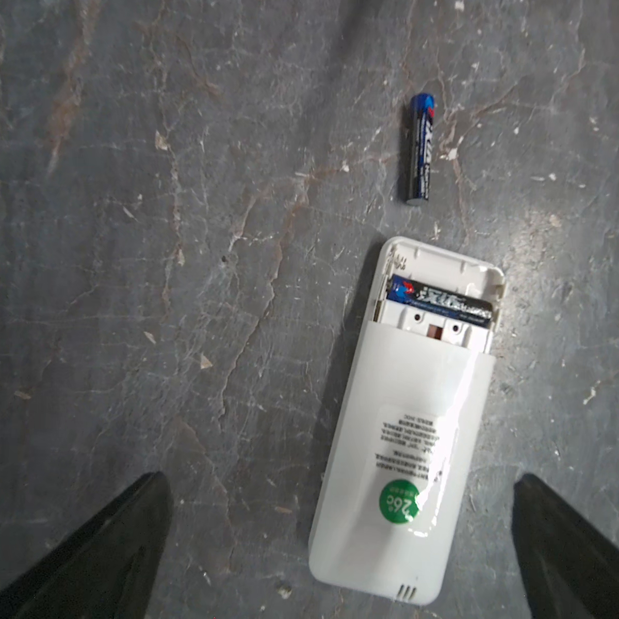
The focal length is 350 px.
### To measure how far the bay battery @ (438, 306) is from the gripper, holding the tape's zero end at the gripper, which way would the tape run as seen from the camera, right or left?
right

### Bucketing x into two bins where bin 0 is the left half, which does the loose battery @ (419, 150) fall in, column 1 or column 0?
column 1

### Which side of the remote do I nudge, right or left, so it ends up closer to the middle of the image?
right

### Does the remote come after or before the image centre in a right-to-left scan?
before

